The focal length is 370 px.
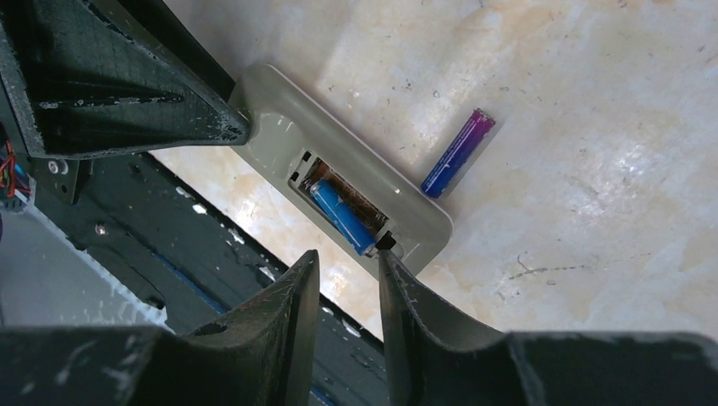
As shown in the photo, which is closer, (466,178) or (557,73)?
(557,73)

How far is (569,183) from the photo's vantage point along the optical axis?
155 mm

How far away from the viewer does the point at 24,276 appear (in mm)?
352

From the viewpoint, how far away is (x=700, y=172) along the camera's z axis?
137 millimetres

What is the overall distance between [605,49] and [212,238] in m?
0.234

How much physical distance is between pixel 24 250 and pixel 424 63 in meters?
0.397

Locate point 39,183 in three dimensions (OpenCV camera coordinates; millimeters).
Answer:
(-257, -18, 290)

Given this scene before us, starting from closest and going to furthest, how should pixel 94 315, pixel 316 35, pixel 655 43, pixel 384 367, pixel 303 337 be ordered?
1. pixel 303 337
2. pixel 655 43
3. pixel 316 35
4. pixel 384 367
5. pixel 94 315

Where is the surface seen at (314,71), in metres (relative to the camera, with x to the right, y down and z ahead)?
(-0.022, -0.067, 0.183)

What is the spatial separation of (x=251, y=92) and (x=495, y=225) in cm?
13.4

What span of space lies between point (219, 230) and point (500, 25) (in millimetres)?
197

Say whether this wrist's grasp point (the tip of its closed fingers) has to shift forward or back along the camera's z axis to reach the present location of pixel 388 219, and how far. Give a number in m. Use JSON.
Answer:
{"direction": "forward", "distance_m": 0.022}

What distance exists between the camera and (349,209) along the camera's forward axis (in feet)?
0.580

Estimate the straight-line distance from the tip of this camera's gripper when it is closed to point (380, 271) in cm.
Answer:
1.9

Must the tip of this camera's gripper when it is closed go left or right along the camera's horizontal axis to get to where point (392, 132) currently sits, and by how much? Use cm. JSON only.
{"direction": "right", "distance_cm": 2.0}

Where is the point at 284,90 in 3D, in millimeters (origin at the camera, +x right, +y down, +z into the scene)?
(-36, -55, 177)

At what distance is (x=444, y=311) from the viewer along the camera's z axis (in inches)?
3.35

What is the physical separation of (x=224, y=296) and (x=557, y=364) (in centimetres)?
25.7

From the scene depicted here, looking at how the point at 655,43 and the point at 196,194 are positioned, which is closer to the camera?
the point at 655,43

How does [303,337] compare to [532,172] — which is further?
[532,172]

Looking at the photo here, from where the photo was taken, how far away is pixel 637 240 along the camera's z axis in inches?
5.97

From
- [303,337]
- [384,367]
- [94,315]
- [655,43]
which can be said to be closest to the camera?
[303,337]

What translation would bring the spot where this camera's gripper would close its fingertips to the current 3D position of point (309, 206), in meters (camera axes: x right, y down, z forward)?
(-0.021, -0.020, 0.036)

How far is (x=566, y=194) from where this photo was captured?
15.7 centimetres

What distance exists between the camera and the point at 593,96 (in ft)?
0.467

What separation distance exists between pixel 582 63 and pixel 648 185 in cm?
5.6

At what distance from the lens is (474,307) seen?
189 mm
